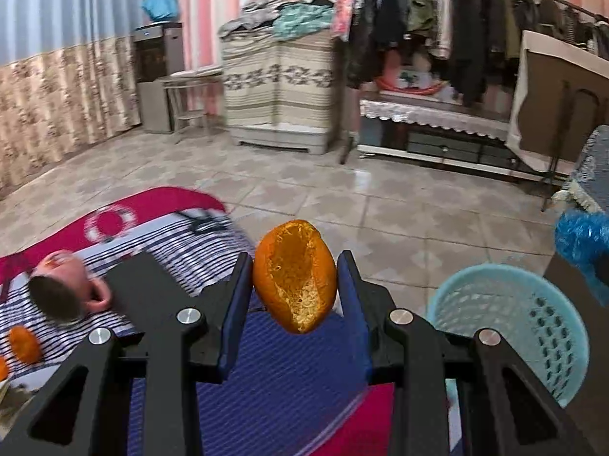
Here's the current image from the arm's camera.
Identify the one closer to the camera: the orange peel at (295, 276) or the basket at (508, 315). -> the orange peel
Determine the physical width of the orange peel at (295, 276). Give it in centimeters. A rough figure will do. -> 3 cm
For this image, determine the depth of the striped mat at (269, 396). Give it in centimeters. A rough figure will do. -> 21 cm
